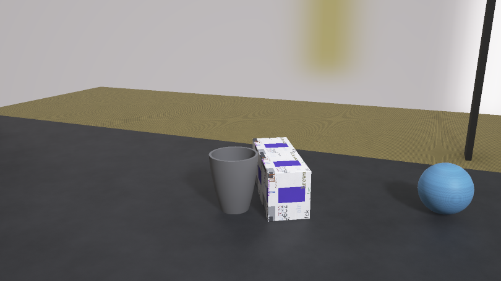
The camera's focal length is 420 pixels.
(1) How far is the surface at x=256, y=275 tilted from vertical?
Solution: 90 degrees
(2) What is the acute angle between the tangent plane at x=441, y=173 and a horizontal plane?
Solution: 38 degrees
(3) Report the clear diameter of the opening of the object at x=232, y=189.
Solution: 5.7 cm
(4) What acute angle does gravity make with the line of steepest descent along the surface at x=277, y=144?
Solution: 90 degrees
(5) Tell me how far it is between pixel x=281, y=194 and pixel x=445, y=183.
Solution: 20.0 cm
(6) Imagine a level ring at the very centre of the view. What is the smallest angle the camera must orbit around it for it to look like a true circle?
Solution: 74 degrees
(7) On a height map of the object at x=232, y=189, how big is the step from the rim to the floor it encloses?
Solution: 7.0 cm
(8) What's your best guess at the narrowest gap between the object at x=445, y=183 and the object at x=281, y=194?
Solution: 14.4 cm
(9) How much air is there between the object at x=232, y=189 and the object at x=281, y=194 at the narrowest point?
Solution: 0.7 cm
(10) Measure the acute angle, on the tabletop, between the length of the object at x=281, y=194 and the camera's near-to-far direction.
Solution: 6 degrees
